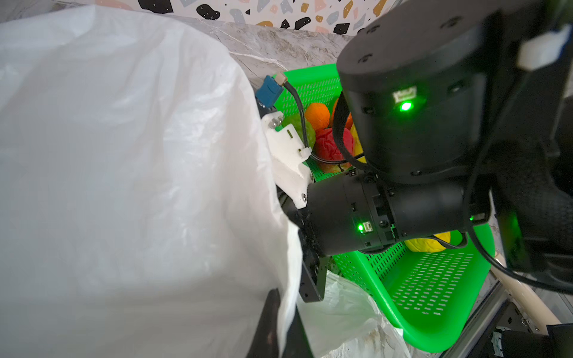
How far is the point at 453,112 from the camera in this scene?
7.4 cm

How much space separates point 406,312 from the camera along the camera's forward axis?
0.859ft

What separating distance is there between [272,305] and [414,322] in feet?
0.84

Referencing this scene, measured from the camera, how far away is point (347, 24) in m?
0.62

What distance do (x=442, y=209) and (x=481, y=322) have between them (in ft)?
1.40

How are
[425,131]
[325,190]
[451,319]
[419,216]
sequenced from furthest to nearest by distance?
[451,319] > [325,190] > [419,216] > [425,131]

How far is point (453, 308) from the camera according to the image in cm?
24.3

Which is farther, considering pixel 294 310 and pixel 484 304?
pixel 484 304

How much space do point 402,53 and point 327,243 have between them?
0.377 ft

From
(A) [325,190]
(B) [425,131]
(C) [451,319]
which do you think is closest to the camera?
(B) [425,131]

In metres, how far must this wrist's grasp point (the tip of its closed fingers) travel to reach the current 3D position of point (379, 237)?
0.08

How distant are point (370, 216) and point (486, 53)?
0.09m

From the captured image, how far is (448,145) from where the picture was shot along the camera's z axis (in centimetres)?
8.5

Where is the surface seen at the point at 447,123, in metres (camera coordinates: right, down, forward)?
(0.063, -0.024, 0.077)

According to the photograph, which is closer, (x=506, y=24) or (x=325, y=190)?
(x=506, y=24)

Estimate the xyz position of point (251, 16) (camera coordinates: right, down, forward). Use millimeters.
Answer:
(-76, -391, 487)

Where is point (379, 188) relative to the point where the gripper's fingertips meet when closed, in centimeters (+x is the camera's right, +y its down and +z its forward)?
(6.4, -5.1, 3.8)

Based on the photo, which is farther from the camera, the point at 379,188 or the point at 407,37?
the point at 379,188

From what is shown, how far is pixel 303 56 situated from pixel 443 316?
0.54 m

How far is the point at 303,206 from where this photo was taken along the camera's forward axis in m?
0.15

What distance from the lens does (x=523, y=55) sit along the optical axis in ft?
0.19

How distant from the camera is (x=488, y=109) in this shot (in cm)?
7.6

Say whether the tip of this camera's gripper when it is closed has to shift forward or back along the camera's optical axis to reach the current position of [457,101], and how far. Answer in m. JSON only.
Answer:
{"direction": "back", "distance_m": 0.023}

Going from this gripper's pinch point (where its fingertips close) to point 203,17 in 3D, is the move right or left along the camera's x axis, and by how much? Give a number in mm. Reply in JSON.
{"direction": "left", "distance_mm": 175}

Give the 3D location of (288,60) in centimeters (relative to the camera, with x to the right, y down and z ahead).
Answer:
(1.4, -28.2, 47.3)

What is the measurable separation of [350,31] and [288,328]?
31.46 inches

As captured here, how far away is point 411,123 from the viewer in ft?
0.26
